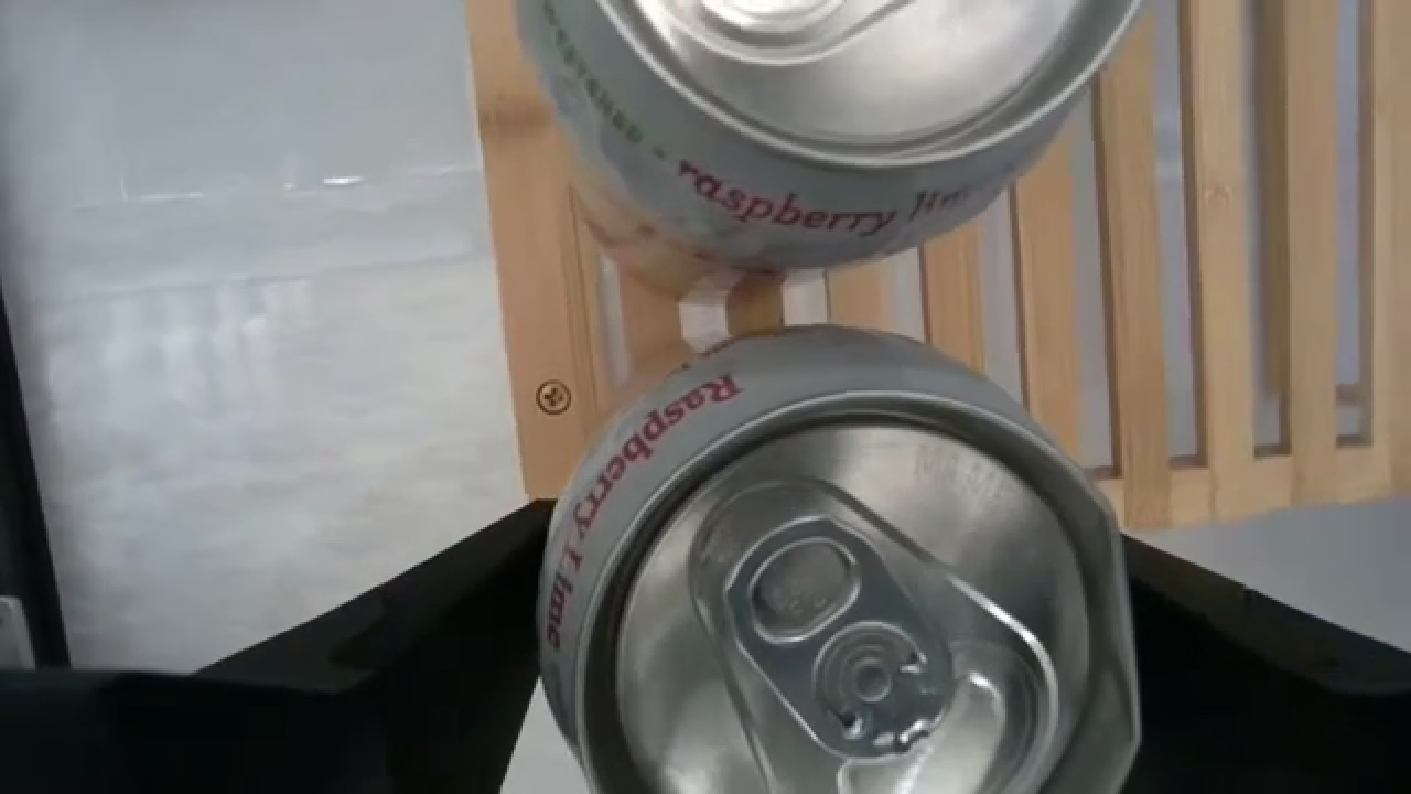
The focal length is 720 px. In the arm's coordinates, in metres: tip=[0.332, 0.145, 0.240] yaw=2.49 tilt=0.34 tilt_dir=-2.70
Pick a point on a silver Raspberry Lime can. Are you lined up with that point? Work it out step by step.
Silver Raspberry Lime can: pixel (838, 596)
Where the gripper would land: (777, 528)
Offset right in the picture ~ -0.003 m
Offset up in the picture ~ 0.003 m
Picture right, in the arm's axes = (cos(yaw), sin(yaw)) = (cos(2.49), sin(2.49)) = (-0.795, 0.606)
Picture up, in the arm's axes = (-sin(yaw), cos(yaw)) = (-0.606, -0.795)
Move = offset right * picture right + offset up * picture up = -0.003 * (-0.795, 0.606) + 0.003 * (-0.606, -0.795) = (0.001, -0.004) m
Goal = tip + move = (0.332, 0.145) + (0.001, -0.004) = (0.333, 0.141) m
Distance to move = sqrt(0.001**2 + (-0.004)**2) = 0.004 m
Lined up (within 0.02 m)? 0.004 < 0.02, so yes
